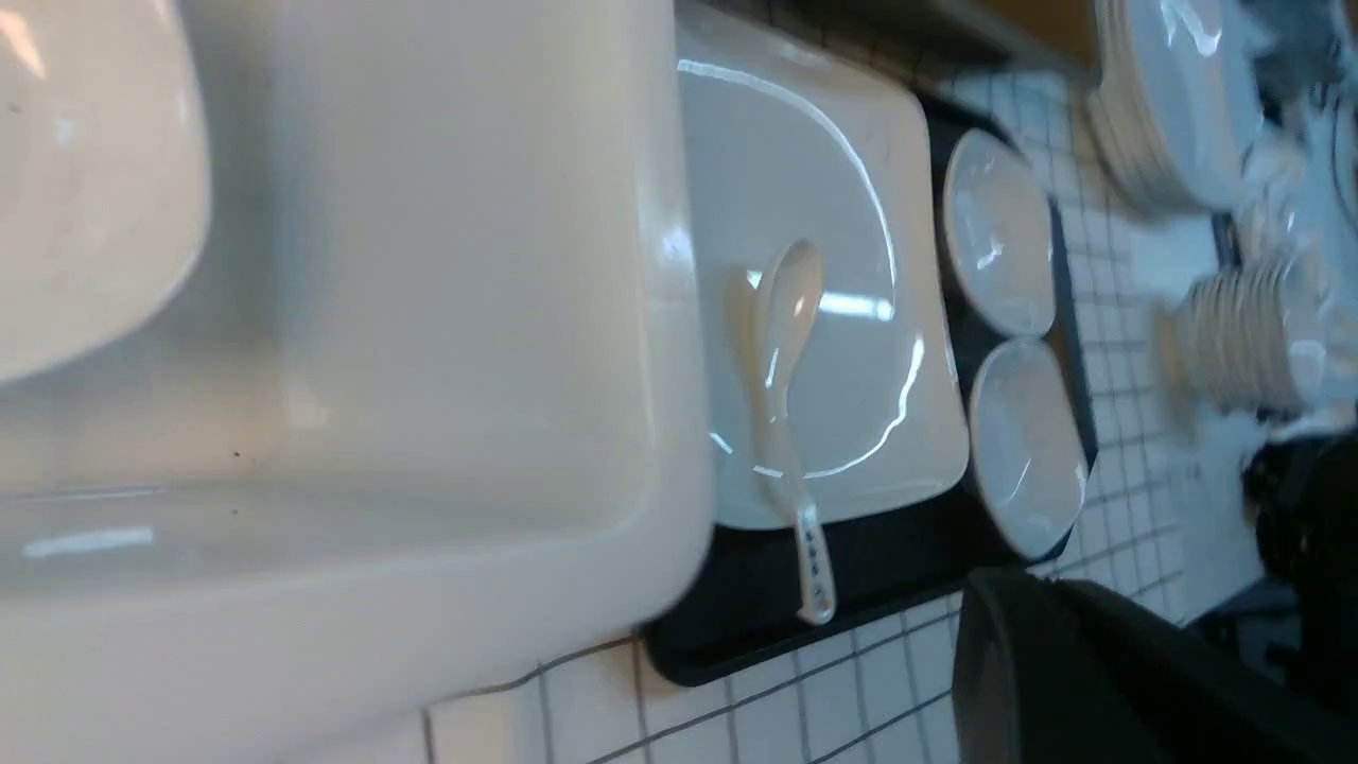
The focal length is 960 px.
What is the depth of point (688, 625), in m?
0.391
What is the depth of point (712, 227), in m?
0.432
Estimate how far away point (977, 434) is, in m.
0.568
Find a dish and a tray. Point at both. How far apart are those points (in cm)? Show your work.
Dish: at (785, 104), depth ≈ 48.1 cm
Tray: at (907, 553), depth ≈ 51.7 cm
Offset in the image plane ≈ 24.2 cm
Depth offset = 51.7 − 48.1 = 3.6 cm
Straight-line distance = √(offset in the image plane² + depth offset²) = √(24.2² + 3.6²) = 24.5 cm
